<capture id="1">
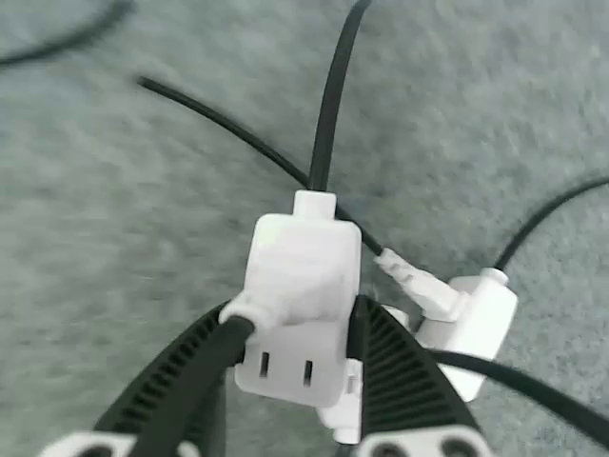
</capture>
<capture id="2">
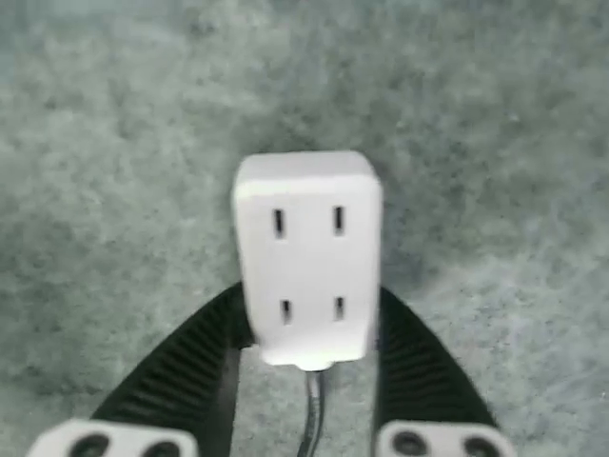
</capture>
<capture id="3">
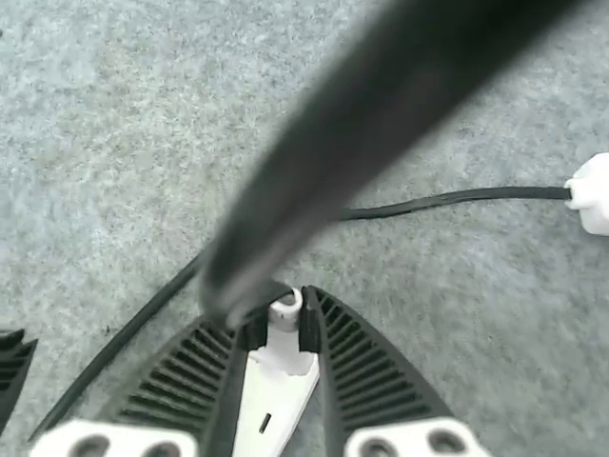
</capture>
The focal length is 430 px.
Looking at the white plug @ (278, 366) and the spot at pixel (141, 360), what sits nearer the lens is the white plug @ (278, 366).
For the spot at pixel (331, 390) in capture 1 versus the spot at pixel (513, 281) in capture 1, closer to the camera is the spot at pixel (331, 390) in capture 1.
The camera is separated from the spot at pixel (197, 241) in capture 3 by 0.19 metres.
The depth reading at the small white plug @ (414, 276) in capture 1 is 0.18 metres.
